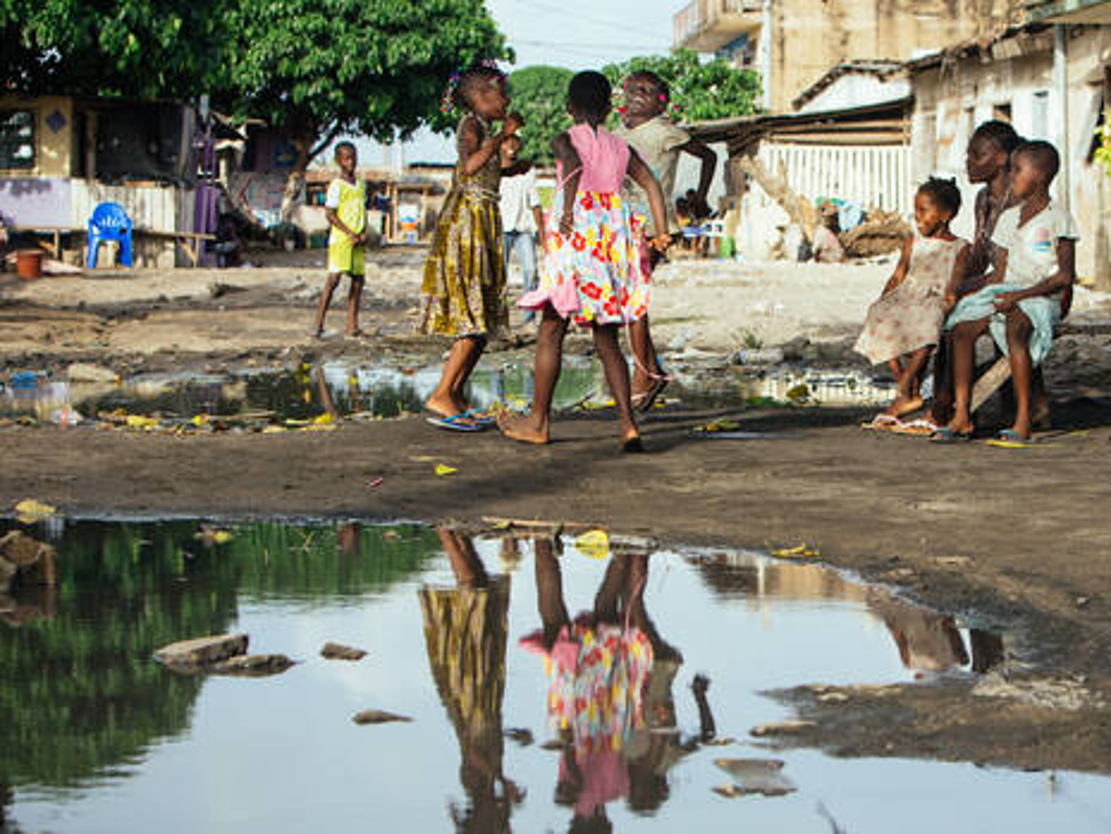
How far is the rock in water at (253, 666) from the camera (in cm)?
403.1
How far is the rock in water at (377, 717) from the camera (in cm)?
362.1
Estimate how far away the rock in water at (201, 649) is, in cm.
408.6
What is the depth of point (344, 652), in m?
4.148
